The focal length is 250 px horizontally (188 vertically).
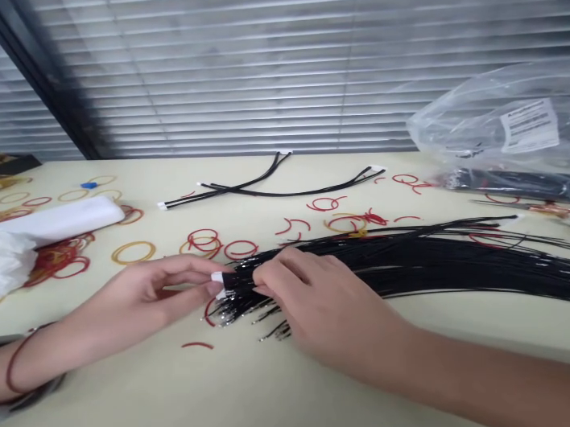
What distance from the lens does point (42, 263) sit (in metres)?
0.25

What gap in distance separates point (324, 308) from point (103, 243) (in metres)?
0.28

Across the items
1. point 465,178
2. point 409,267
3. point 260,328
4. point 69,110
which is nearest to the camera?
point 260,328

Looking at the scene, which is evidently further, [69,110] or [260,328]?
[69,110]

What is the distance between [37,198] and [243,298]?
433mm

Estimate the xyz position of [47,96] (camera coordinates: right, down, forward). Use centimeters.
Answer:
(-42.7, -27.8, 44.1)

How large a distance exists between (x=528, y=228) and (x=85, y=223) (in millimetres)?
505

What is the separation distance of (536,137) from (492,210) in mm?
125

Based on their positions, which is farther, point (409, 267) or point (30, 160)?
point (30, 160)

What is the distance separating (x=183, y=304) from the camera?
0.17 meters

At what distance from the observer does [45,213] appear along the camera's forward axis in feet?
0.96

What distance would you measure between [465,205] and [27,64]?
0.73 meters

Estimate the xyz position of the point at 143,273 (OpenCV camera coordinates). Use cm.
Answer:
(-9.8, 5.5, 16.9)

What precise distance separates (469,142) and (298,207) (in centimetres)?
28.6

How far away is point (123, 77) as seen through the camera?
0.45 meters

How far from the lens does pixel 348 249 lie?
261mm

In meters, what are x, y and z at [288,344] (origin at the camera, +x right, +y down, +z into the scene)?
(0.002, 0.127, 0.180)

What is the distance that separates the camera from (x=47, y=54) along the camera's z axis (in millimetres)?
404

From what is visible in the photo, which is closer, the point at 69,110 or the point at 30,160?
the point at 69,110

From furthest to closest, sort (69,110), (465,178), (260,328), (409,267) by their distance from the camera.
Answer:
1. (69,110)
2. (465,178)
3. (409,267)
4. (260,328)

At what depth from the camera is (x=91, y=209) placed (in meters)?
0.31

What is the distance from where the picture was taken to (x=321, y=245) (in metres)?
0.27

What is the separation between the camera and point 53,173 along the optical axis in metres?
0.49
